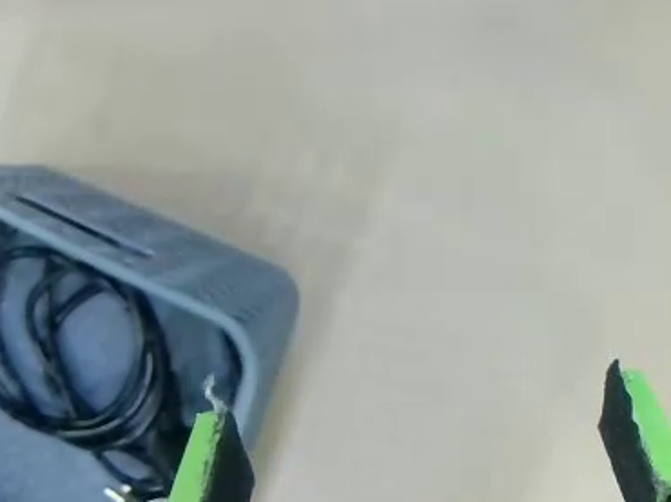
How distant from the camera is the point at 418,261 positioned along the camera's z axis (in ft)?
1.164

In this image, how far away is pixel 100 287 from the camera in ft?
1.247

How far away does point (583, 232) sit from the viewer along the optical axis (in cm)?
33.7

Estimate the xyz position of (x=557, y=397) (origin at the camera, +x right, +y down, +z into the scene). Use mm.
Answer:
(125, 85, 354)

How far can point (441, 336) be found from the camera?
1.179 ft

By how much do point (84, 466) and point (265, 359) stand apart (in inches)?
7.70

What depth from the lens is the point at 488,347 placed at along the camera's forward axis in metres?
0.356

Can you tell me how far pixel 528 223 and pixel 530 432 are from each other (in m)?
0.122

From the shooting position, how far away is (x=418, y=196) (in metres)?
0.349

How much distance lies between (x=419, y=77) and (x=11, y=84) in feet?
0.846

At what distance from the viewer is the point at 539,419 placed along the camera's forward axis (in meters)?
0.358

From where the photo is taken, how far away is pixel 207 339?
37.8cm

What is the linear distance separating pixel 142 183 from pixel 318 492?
0.697ft

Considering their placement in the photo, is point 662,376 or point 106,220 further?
point 662,376

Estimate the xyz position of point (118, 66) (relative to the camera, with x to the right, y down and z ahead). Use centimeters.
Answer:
(-13.0, -10.7, 36.6)

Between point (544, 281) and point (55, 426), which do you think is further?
point (55, 426)

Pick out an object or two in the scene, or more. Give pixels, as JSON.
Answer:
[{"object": "coiled cable", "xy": [69, 354]}]

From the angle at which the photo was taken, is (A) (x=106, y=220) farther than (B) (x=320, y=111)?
No
